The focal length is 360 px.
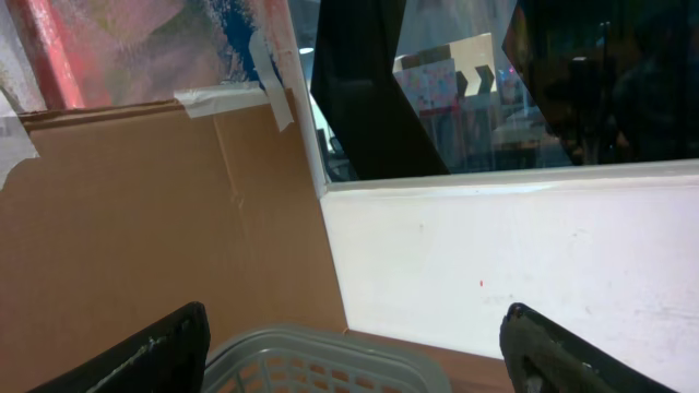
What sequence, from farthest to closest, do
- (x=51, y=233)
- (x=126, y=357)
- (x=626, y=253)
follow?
(x=626, y=253) → (x=51, y=233) → (x=126, y=357)

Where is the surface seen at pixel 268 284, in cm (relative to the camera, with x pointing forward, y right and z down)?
(69.5, -16.5, 17.1)

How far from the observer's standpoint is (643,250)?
54.3 centimetres

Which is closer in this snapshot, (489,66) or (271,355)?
(271,355)

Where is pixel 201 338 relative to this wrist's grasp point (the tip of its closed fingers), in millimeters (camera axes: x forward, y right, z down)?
(-1, -39, 4)

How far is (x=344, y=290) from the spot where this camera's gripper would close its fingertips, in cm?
83.5

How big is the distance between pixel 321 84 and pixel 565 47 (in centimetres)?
48.1

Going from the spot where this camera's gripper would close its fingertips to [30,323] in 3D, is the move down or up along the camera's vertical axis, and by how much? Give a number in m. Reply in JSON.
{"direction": "down", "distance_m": 0.109}

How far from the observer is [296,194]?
0.779 m

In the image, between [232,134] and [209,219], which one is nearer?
[209,219]

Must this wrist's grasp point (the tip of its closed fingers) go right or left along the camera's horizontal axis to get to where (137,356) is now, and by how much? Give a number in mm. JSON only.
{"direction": "left", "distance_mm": 40}

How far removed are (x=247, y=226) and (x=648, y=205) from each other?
0.652 m

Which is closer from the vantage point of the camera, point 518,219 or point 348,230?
point 518,219

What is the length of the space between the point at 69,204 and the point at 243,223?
26.7 centimetres

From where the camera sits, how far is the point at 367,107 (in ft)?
2.518

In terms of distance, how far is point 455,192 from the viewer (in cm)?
67.5

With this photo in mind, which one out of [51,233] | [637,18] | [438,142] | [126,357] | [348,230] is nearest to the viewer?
[126,357]

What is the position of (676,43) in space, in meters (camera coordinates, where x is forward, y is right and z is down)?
(0.491, 0.452, -0.215)

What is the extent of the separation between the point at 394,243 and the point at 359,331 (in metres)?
0.282

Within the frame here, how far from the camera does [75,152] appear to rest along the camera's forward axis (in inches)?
17.20

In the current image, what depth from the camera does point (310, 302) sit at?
80.2cm

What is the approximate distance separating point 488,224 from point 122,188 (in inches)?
23.52

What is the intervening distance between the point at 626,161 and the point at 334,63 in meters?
0.573

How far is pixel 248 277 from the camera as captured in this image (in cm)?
65.6

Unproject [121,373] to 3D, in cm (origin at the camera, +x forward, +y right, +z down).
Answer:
(6.2, -4.1, 3.1)

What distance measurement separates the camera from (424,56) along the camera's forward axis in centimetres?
67.3

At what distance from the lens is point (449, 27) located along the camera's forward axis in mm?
635
